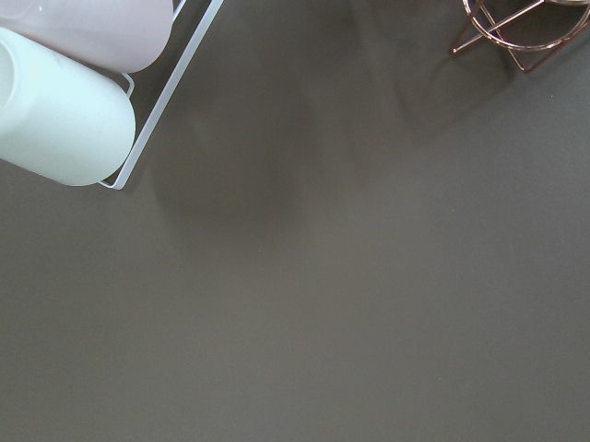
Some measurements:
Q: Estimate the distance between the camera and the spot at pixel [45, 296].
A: 361 mm.
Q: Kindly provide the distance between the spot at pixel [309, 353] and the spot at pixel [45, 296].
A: 226 mm.
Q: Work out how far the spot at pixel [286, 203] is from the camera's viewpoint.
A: 348 mm.
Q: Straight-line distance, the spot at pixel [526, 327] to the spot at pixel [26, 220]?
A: 418 mm.
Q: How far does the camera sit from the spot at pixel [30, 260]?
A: 363 mm.
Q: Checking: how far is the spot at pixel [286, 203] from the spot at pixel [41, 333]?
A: 234 mm.
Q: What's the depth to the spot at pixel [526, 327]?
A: 330 mm.
